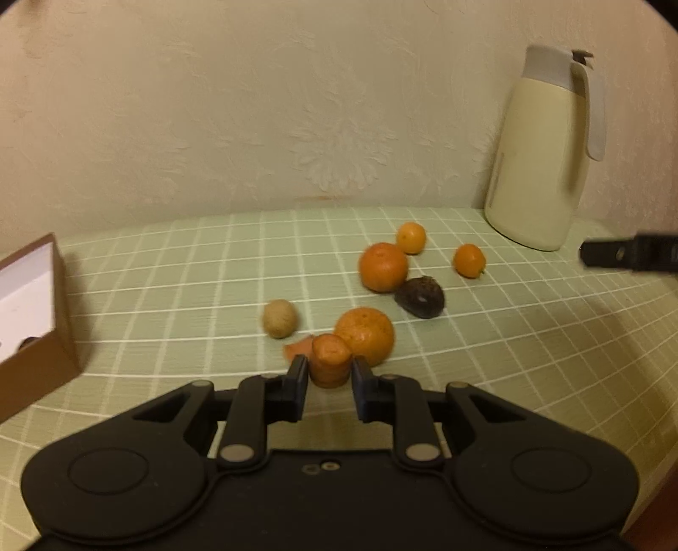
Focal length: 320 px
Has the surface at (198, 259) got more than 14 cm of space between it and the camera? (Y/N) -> Y
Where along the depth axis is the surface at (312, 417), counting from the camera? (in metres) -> 0.174
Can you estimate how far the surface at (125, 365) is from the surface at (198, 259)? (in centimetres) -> 14.0
